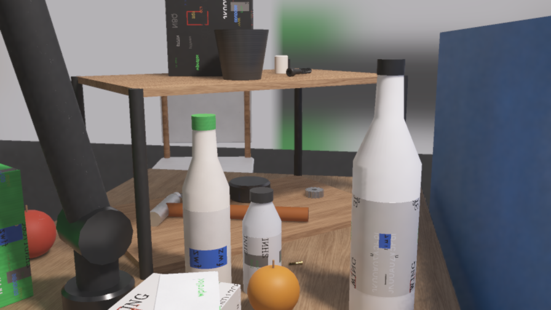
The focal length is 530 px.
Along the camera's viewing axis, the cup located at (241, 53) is 80.5 centimetres out.
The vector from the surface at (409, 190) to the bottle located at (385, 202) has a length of 2.9 centimetres.
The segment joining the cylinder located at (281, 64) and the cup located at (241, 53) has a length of 18.4 centimetres.
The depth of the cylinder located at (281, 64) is 97.8 centimetres.
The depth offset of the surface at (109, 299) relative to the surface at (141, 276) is -11.8 centimetres.
